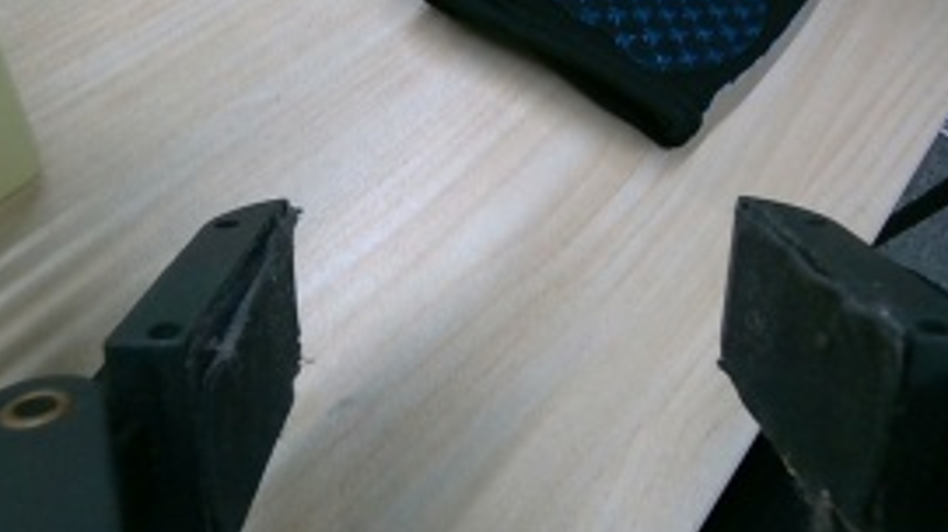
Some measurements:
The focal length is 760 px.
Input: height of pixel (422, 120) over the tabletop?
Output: about 0.0 cm
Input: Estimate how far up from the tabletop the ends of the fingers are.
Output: about 3.1 cm
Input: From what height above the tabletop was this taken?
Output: about 12.9 cm
